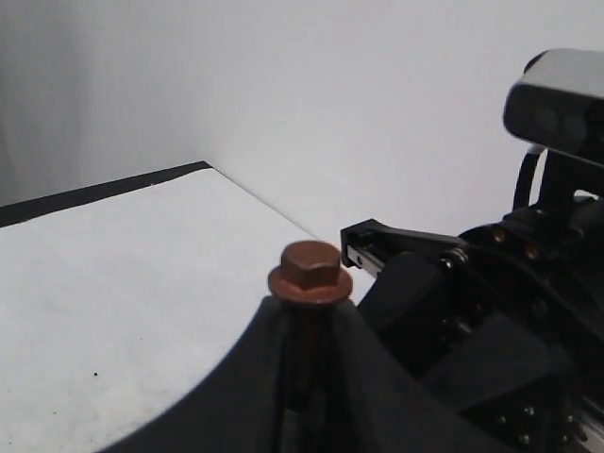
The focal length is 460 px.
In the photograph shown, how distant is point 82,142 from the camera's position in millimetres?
1043

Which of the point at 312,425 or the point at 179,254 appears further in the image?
the point at 179,254

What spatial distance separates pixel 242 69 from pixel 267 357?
2.507 feet

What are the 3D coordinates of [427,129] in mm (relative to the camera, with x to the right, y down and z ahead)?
(182, -113, 685)

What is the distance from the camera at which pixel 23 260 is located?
0.52m

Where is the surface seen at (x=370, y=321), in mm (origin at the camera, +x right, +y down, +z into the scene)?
(21, 36, 146)

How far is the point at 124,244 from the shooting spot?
60.9 centimetres

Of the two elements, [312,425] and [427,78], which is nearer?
[312,425]

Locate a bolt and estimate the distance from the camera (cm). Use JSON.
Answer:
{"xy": [310, 272], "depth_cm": 10.8}

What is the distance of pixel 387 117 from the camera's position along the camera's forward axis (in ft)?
2.32

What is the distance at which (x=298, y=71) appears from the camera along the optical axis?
0.75 metres

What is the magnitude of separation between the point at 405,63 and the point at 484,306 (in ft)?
1.87

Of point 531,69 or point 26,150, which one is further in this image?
point 26,150

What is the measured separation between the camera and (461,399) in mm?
118

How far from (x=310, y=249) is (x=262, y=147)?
73.1 cm

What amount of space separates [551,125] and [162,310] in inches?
19.20

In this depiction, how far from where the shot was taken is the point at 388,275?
158 millimetres

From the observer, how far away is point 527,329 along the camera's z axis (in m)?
0.13
